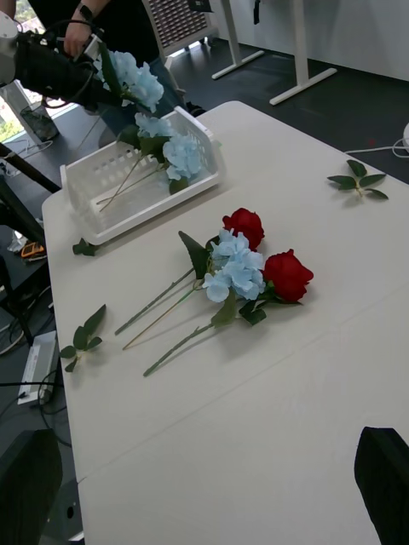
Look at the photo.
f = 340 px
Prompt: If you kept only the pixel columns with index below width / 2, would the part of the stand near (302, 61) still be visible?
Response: no

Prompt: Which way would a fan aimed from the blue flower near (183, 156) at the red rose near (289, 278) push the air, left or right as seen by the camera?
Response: right

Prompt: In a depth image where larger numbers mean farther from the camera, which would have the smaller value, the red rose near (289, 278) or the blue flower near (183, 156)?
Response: the red rose

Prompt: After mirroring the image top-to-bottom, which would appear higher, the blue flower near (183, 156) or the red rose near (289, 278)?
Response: the red rose

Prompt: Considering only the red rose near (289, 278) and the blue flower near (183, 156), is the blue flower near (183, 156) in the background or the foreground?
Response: the background

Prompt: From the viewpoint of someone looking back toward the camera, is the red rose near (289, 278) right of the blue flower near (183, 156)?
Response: no

